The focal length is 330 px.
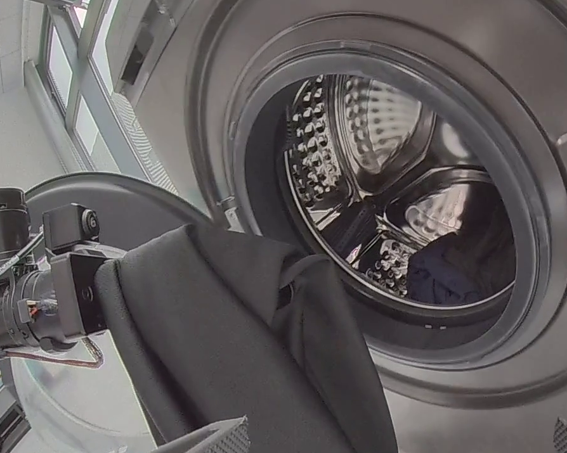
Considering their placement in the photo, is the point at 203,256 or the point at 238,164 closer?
the point at 203,256

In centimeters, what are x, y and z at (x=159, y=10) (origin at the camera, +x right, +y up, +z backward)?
(-13.2, 20.8, -30.1)

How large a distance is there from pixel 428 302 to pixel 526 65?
345 millimetres

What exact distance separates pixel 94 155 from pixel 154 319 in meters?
2.662

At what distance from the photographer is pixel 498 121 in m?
0.155

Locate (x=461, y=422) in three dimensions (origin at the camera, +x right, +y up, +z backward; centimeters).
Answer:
(21.0, -25.0, -32.9)

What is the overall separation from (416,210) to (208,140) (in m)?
0.372

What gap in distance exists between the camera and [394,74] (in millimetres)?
187

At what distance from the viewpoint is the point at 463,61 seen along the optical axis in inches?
6.10

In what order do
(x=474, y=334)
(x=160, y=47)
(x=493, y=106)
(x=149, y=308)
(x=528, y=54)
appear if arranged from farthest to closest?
(x=160, y=47), (x=474, y=334), (x=149, y=308), (x=493, y=106), (x=528, y=54)

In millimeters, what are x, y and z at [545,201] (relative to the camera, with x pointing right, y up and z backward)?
(151, 18, -154)

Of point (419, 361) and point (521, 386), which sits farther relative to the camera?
point (419, 361)

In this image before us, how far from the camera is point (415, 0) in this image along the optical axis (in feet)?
0.508

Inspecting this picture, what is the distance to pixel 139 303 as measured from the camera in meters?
0.211

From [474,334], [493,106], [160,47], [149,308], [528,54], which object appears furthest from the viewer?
[160,47]

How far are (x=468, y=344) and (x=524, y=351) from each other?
0.062 m

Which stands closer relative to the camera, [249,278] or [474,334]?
[249,278]

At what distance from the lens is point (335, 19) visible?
0.652 ft

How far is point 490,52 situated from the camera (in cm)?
14.1

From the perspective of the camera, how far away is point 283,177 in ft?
1.362

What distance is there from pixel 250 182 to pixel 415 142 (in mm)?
290

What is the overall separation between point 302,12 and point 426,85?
10.3 cm

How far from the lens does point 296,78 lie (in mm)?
243
